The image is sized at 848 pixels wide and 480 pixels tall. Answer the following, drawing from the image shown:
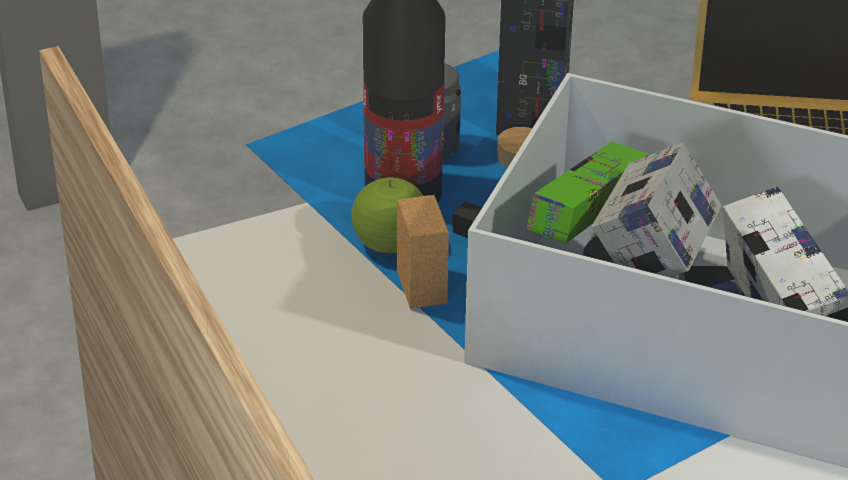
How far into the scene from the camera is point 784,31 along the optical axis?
2299 millimetres

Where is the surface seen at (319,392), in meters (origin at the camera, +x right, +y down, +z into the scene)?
(-0.104, 0.152, 1.953)

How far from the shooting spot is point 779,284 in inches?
75.39

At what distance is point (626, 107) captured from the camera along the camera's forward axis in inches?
82.47

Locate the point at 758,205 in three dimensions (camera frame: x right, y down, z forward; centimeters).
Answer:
(34.0, -3.5, 198.8)

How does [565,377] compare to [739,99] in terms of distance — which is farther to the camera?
[739,99]

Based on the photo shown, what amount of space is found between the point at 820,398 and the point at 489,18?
237.6 centimetres

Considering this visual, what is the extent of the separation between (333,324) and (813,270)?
494 millimetres

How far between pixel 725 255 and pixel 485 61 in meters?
0.46

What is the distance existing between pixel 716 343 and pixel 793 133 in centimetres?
29.9

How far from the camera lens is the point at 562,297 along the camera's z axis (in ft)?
6.20

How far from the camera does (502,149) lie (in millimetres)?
2249

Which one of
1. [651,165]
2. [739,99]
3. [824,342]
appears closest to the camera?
[824,342]

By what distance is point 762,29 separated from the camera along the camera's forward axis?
2301 millimetres

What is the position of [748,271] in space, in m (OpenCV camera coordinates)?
(0.330, 0.032, 1.988)

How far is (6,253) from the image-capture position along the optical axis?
11.414 feet

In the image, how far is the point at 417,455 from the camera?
1884mm

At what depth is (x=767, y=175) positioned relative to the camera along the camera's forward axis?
2.08 meters

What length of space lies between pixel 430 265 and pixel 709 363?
1.058 ft

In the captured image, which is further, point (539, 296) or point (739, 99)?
point (739, 99)

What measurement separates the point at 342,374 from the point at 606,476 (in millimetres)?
294

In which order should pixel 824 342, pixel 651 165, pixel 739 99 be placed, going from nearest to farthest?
pixel 824 342, pixel 651 165, pixel 739 99

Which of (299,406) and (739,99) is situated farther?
(739,99)
